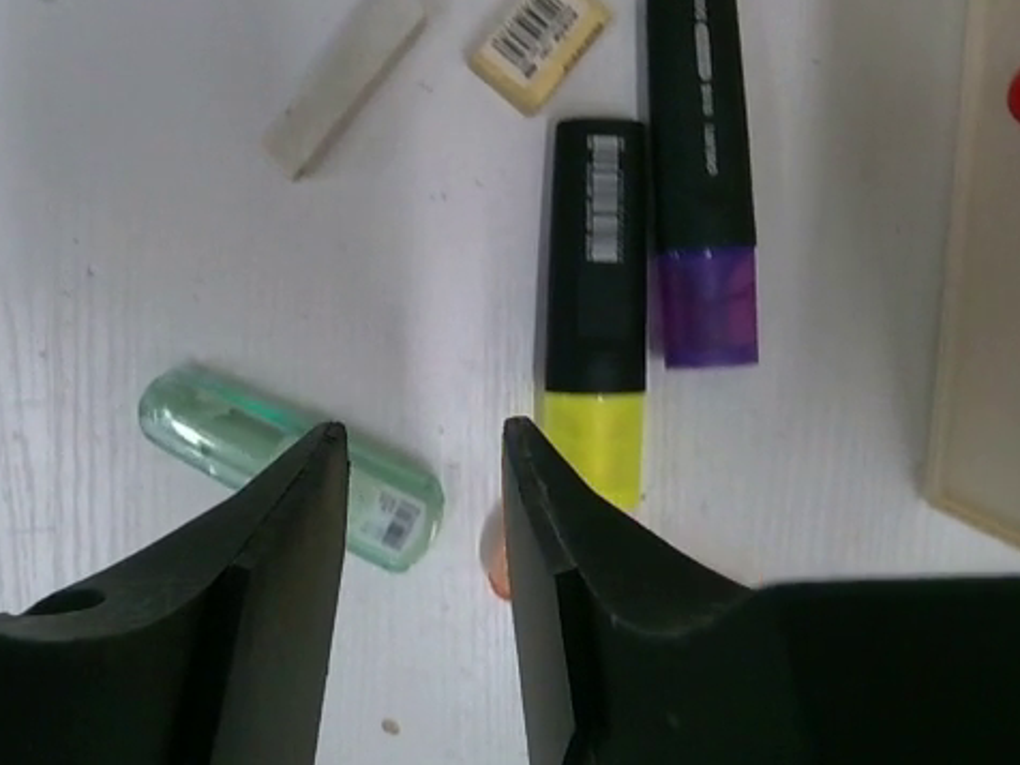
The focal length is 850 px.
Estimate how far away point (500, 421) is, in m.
0.237
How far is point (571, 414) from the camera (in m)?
0.225
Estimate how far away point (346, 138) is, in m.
0.226
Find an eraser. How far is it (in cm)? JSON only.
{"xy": [558, 18], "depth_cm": 21.6}
